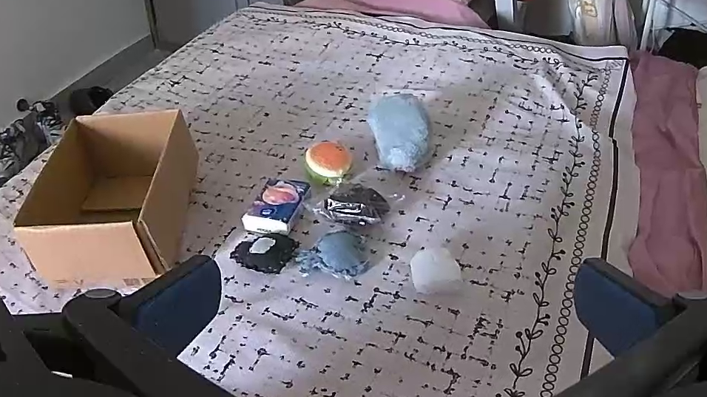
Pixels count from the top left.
<question>In the robot's view, is the blue plush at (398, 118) narrower than 6.3 inches? (yes/no)</question>
<answer>yes</answer>
<question>The cardboard box at (122, 165) doesn't move. Which way, right or left, does the blue plush need to travel in the image to reach it?</question>
<answer>left</answer>
